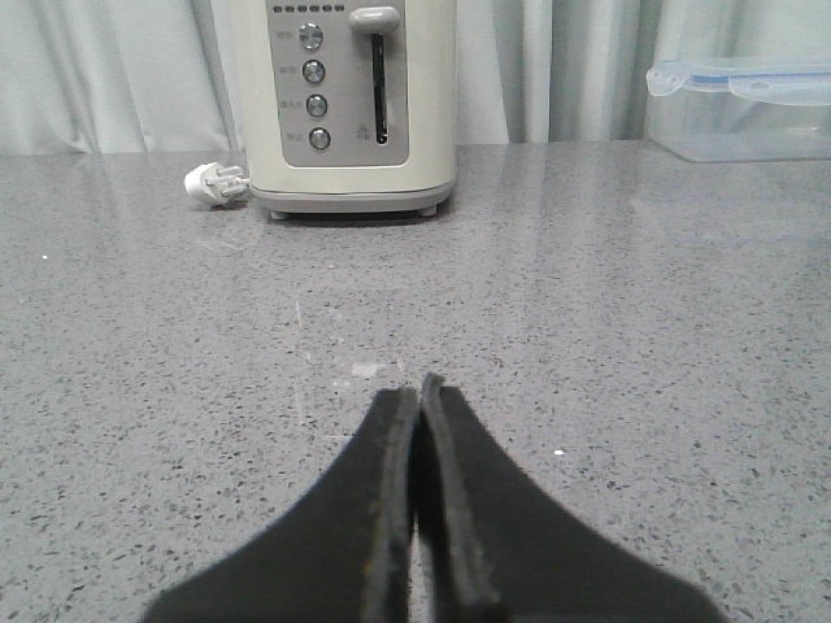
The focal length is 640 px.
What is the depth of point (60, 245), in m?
0.428
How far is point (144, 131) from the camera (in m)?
0.668
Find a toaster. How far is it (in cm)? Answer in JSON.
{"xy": [352, 105], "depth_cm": 40.7}
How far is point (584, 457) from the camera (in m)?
0.225
